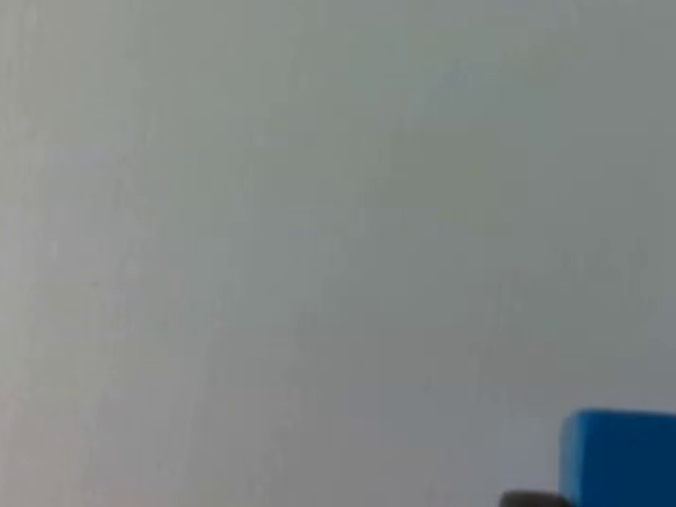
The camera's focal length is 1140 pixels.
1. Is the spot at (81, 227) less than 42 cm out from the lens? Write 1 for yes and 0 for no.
1
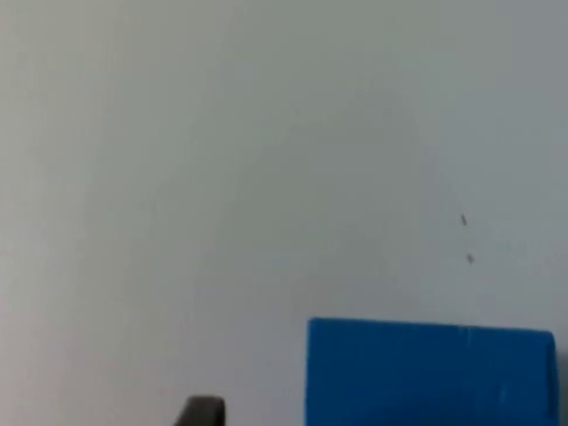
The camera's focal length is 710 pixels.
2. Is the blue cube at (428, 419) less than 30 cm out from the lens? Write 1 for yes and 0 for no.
1
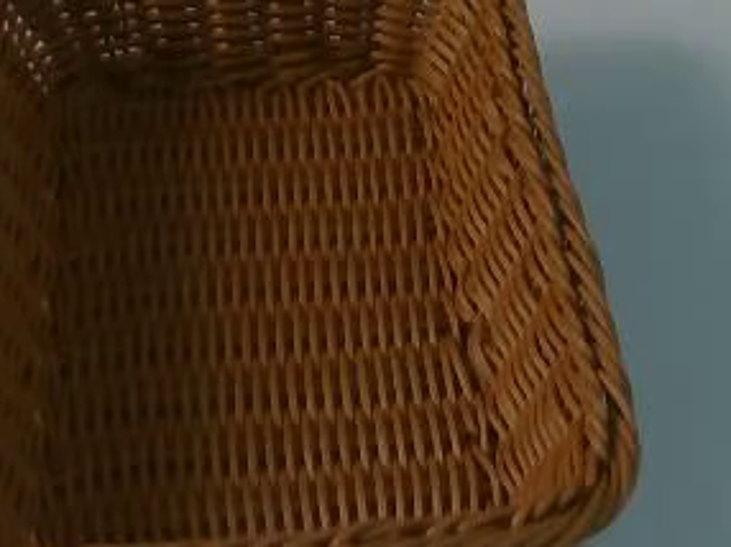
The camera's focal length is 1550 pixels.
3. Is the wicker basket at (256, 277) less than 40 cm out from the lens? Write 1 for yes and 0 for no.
0
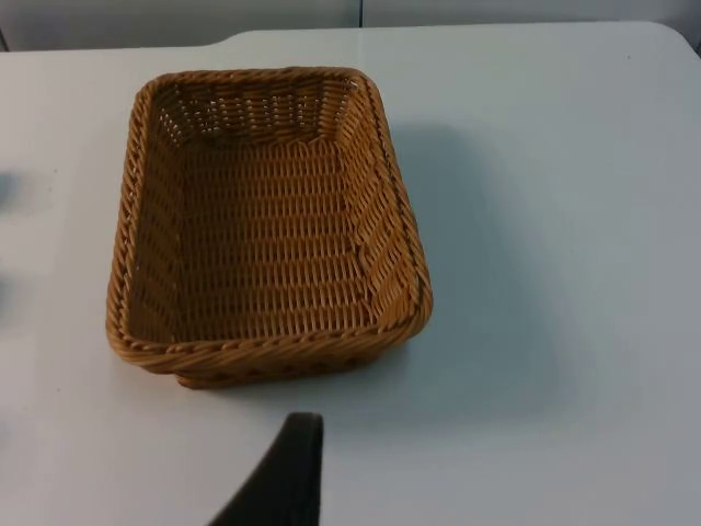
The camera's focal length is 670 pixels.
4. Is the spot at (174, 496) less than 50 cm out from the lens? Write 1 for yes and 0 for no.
1
